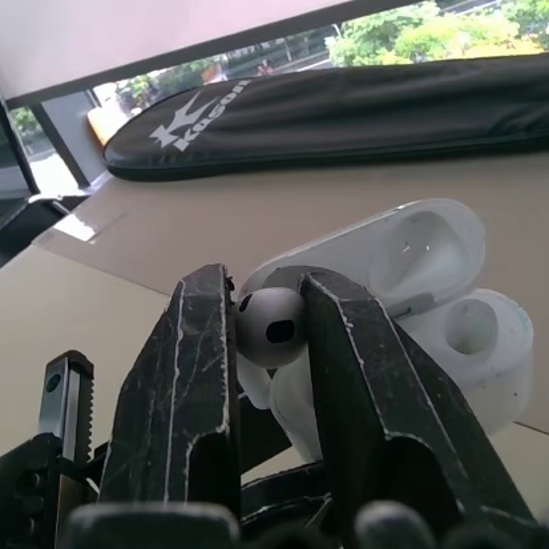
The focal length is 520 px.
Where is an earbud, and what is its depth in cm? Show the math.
Location: (270, 319)
Endpoints: (269, 289), (271, 367)
Apparent span = √((271 - 269)² + (367 - 289)²) = 78 px
Real span ≈ 1.5 cm
Depth = focal length × real span / apparent span = 520 × 1.5 / 78 = 10.0 cm
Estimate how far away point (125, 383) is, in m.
0.069
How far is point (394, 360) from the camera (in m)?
0.068
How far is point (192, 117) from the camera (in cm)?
68.5
